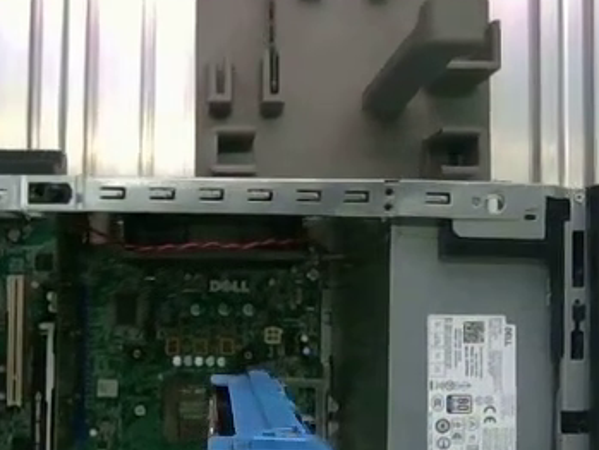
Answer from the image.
grey power-supply box pixel:
472,382
camera depth of the point at 586,33:
20.9 inches
motherboard position in the image:
175,363
the point at 208,284 camera distance:
18.0 inches
